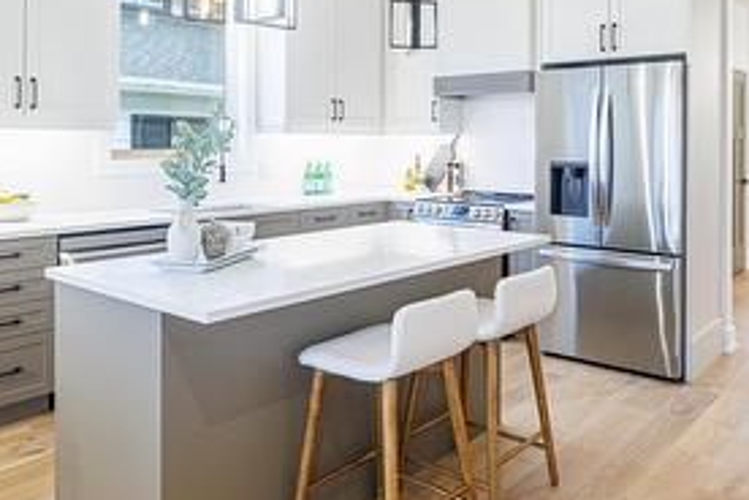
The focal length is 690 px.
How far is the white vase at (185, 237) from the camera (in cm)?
222.9
